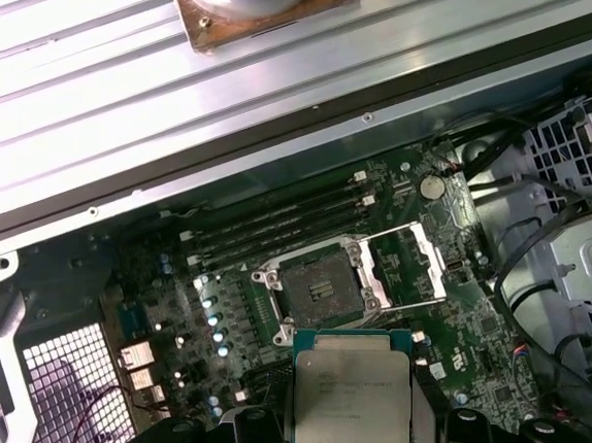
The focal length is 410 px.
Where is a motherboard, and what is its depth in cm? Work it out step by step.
Location: (372, 242)
Edges: (127, 376), (485, 282)
Apparent size = √((485 − 127)² + (376 − 282)²) = 370 px
Physical size ≈ 29.4 cm
Depth = focal length × physical size / apparent size = 410 × 29.4 / 370 = 32.6 cm
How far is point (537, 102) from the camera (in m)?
0.336
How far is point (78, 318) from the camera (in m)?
0.282
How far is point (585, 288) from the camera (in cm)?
25.7
